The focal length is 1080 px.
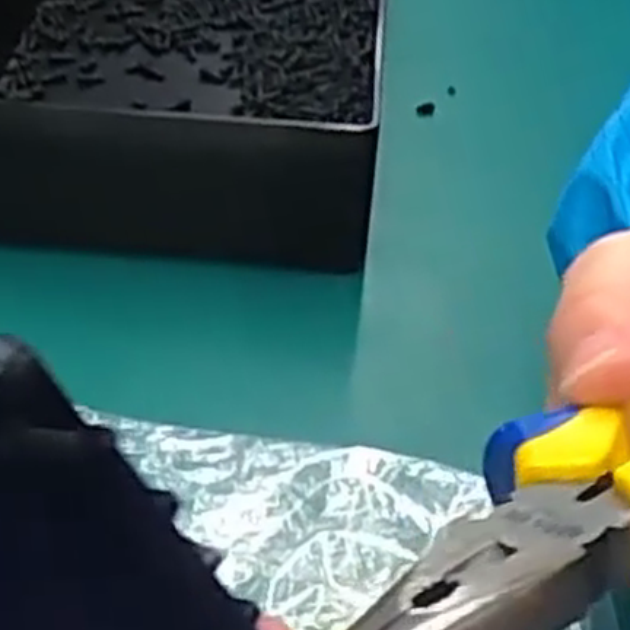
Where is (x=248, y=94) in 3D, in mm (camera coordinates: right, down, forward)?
(-26, -88, 434)

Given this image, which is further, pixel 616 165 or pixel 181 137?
pixel 181 137

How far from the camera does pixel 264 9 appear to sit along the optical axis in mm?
495

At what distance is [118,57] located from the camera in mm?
461

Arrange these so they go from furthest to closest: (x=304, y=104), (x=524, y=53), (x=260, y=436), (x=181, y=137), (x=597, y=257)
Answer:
(x=524, y=53), (x=304, y=104), (x=181, y=137), (x=260, y=436), (x=597, y=257)

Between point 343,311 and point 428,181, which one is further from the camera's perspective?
point 428,181

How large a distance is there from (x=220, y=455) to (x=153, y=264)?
90 mm

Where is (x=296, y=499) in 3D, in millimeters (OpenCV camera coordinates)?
(-5, 50, 292)

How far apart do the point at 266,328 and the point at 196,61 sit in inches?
6.44

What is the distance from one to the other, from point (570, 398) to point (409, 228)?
21.6cm

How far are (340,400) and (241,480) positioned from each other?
45 mm

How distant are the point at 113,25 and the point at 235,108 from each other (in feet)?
0.301

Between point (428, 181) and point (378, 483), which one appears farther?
point (428, 181)

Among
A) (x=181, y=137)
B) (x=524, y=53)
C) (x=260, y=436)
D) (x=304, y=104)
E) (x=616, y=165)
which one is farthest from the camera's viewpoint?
(x=524, y=53)

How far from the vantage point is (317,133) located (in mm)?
331

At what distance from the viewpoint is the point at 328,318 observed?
34.8cm

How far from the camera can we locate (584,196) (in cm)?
28.1

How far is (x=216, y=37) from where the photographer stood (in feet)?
1.556

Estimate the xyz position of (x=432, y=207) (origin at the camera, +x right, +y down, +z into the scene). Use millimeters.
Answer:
(43, -39, 401)

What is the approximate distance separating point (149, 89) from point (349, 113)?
92mm

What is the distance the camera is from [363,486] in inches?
11.60

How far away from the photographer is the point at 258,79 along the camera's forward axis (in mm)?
439

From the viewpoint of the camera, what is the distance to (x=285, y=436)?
31.0cm
